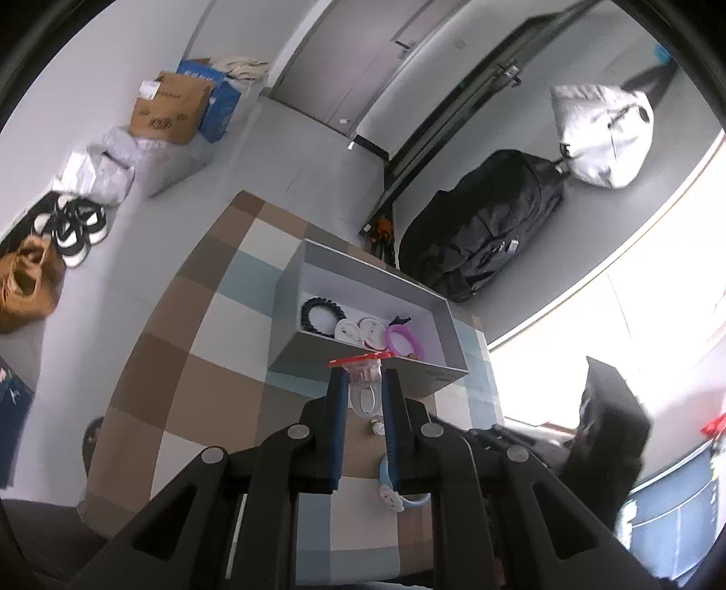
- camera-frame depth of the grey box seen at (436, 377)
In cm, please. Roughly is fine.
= 26
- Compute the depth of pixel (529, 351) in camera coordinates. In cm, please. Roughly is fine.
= 58
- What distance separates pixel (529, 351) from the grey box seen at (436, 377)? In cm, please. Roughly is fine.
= 46
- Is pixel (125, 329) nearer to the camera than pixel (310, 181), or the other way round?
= pixel (125, 329)
